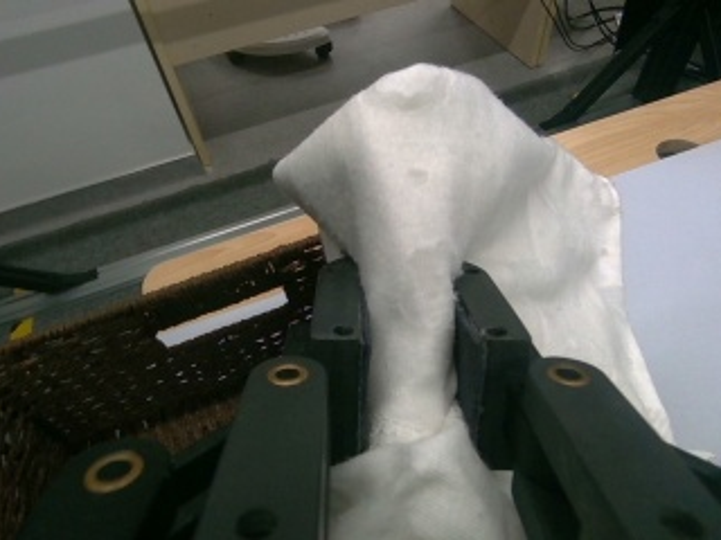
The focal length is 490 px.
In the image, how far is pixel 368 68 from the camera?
1.73 meters

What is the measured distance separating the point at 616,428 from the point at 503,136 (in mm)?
77

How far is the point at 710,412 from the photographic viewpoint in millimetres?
319

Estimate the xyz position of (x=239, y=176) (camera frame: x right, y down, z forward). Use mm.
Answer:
(-357, -276, 1439)

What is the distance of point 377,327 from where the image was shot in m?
0.09

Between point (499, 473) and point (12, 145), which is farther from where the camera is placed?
point (12, 145)

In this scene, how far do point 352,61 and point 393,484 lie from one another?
6.119 feet

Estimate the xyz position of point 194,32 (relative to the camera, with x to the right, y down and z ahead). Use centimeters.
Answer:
(-41.5, -59.5, 120.8)

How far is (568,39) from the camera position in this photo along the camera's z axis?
67.17 inches

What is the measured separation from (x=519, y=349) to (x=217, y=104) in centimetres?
177.3

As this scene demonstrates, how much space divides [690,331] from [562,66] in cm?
154.0

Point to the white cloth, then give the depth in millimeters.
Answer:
(447,178), 100 millimeters

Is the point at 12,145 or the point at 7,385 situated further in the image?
the point at 12,145

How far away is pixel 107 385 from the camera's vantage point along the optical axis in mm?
295

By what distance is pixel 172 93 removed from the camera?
4.162 feet

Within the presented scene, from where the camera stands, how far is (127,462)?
6.1cm

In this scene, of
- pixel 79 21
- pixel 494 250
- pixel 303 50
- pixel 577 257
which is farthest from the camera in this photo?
pixel 303 50

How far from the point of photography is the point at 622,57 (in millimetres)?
1367
